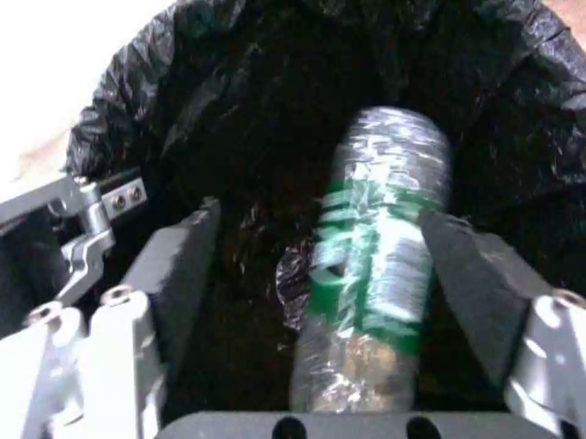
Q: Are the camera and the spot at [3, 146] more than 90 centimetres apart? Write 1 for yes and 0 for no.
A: 0
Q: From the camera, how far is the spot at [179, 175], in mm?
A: 193 millimetres, roughly.
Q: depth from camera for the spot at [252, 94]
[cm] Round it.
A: Looks like 20 centimetres.
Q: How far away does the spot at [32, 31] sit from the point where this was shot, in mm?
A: It's 415 millimetres away.
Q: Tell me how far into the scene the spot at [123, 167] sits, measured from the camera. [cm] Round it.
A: Looks like 16 centimetres.
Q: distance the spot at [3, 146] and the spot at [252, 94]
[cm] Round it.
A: The distance is about 43 centimetres.
